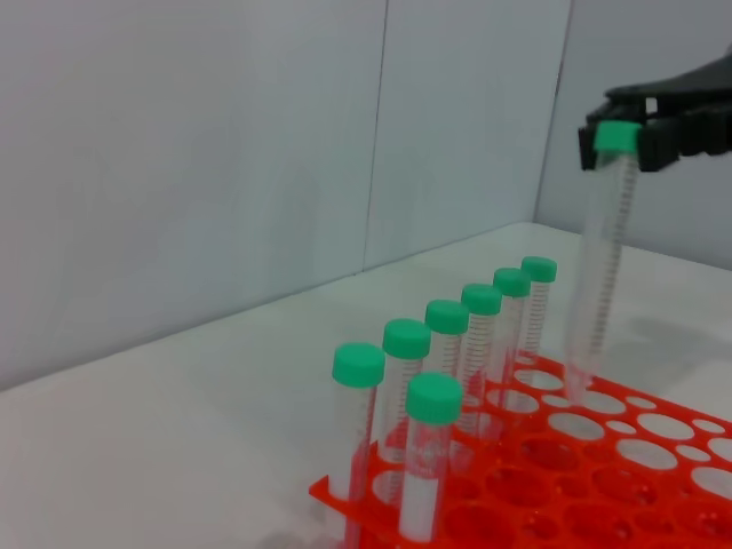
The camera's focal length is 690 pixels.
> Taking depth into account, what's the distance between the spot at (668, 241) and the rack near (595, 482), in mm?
654
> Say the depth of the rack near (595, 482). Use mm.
331
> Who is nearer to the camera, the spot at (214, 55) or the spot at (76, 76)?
spot at (76, 76)
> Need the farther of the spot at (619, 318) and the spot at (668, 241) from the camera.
spot at (668, 241)
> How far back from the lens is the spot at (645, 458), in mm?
419
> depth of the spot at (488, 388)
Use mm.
397
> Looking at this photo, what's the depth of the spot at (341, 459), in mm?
289
